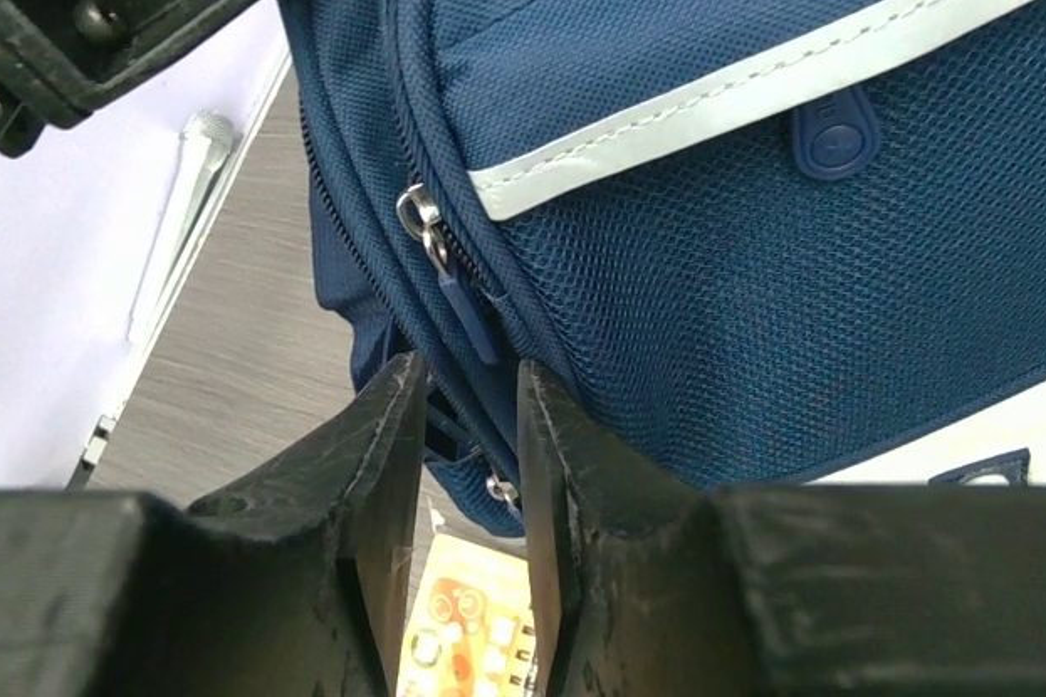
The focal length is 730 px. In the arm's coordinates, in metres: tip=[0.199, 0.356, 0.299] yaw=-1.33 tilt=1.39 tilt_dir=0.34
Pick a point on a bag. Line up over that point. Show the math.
Bag: pixel (707, 76)
Spot straight below the gripper: (467, 378)
Offset right in the image ~ 0.058 m
Offset up in the image ~ 0.028 m
Image right, in the arm's axes = (cos(yaw), sin(yaw)) = (cos(-1.33), sin(-1.33)) = (0.238, -0.971)
Image up, in the arm's axes = (-sin(yaw), cos(yaw)) = (0.971, 0.238)
Move = offset right * image right + offset up * image up = 0.058 * (0.238, -0.971) + 0.028 * (0.971, 0.238) = (0.041, -0.050) m
New position = tip + move = (0.199, 0.356) + (0.041, -0.050) = (0.240, 0.306) m
Length of the move = sqrt(0.041**2 + (-0.050)**2) = 0.065 m
Lined up to begin with (within 0.02 m)? 0.065 >= 0.02, so no
